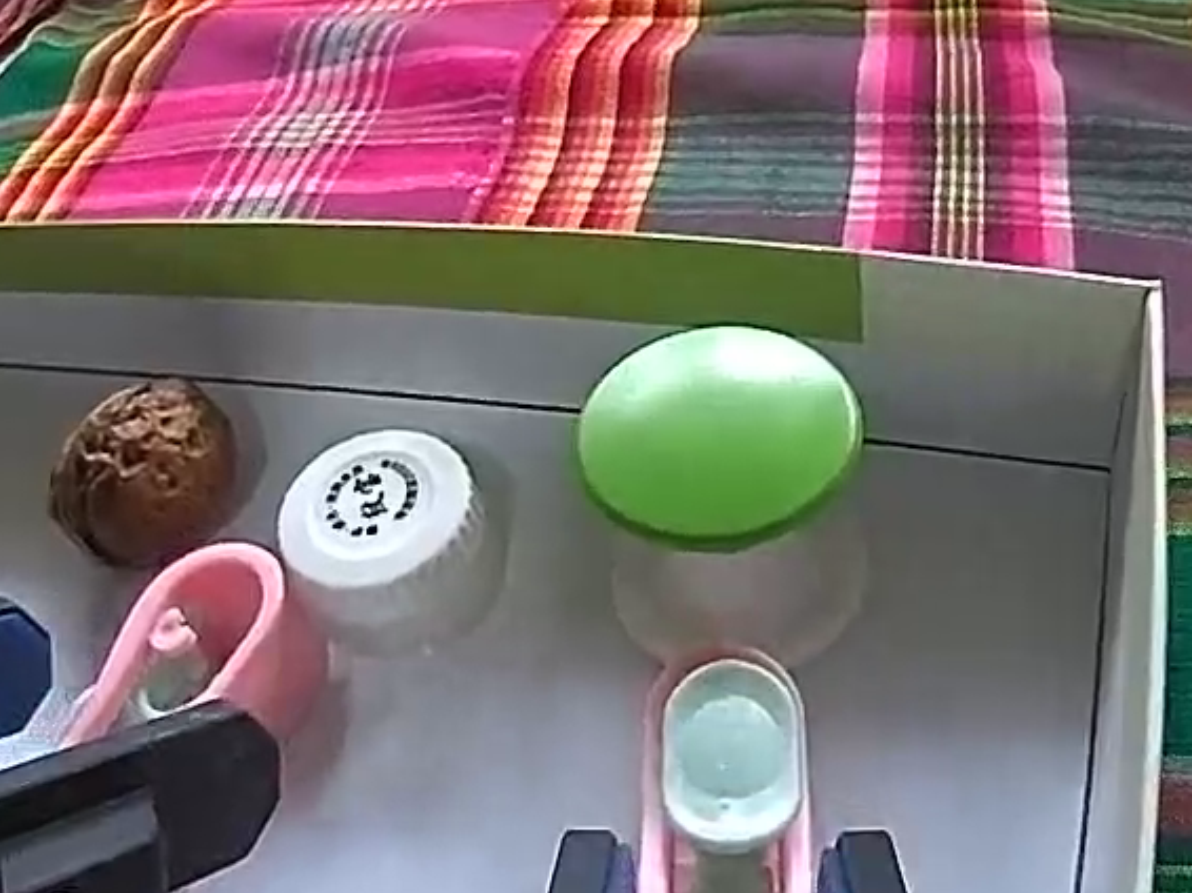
<question>Reading the photo as a north-up map, which of the walnut or the pink-and-mint clip at (x=725, y=887) would you reach first when walking in from its southern edge?</question>
<answer>The pink-and-mint clip</answer>
<question>If x were measured rightward from the left edge, which of the walnut and the image centre would have the higher x, the centre or the object?</question>
<answer>The centre</answer>
<question>Camera's view: is leftward or rightward the way to push the white jar lid so it ends up touching the walnut?</question>
<answer>Leftward</answer>
<question>In the camera image, which one lacks the other on its left side: the pink clip at (x=213, y=645) or the pink-and-mint clip at (x=725, y=887)?</question>
<answer>The pink clip</answer>
<question>Suppose a coordinate system puts the pink clip at (x=213, y=645) at a lower x than the green-topped knob. Toward which image side, right or left, does x increase?</question>
<answer>Right</answer>
<question>If you rotated this photo by 180 degrees, would the walnut be the higher of the two, compared with the pink clip at (x=213, y=645)?</question>
<answer>No</answer>
